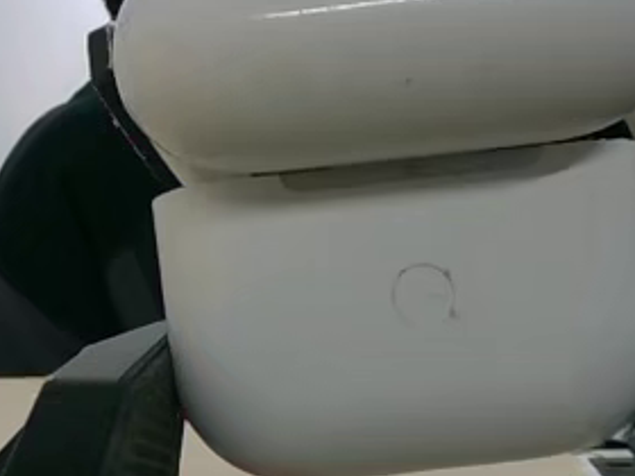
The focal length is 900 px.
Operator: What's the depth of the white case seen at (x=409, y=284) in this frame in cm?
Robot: 8.5 centimeters
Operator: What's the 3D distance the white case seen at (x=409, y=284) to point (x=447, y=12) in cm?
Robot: 2.5 centimeters
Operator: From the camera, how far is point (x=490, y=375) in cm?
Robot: 8.3 centimeters
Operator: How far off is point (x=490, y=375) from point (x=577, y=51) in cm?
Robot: 3.0 centimeters
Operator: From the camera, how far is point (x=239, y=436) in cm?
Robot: 8.6 centimeters
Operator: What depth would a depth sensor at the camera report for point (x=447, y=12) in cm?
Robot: 7.6 centimeters
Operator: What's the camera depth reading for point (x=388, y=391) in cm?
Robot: 8.4 centimeters
